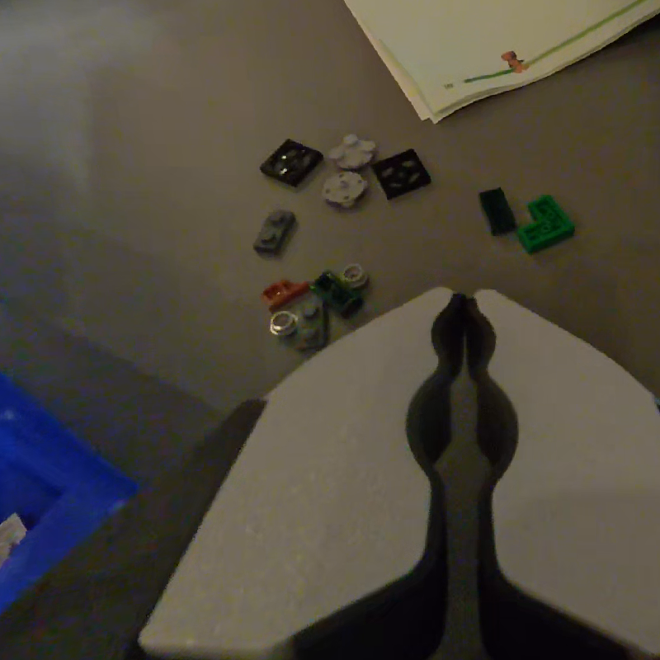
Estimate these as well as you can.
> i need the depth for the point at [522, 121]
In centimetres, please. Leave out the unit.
22.9
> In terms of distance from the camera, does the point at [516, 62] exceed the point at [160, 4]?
No.
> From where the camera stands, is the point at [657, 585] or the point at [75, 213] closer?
point at [657, 585]
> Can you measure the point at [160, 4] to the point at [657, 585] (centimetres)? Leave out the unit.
33.6
